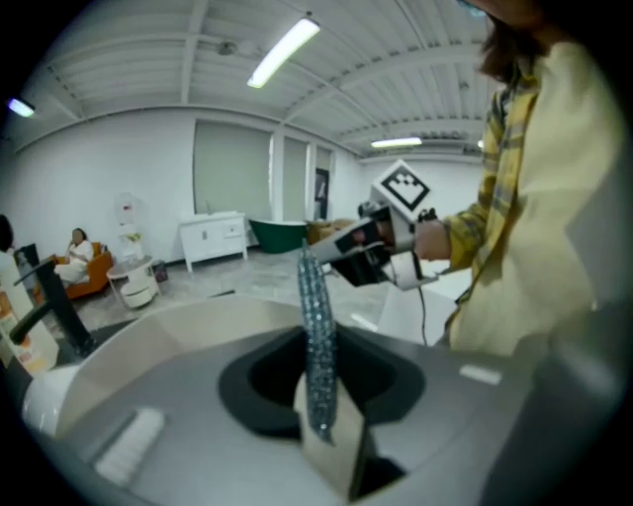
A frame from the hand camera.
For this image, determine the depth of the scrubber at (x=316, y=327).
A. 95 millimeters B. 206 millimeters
A
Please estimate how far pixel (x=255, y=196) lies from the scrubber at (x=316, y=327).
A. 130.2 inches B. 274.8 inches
A
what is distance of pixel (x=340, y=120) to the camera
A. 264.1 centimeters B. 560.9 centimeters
A
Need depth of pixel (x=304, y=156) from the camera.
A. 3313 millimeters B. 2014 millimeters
A
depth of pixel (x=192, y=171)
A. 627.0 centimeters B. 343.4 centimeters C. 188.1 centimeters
C
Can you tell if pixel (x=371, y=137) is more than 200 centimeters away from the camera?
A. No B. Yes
B
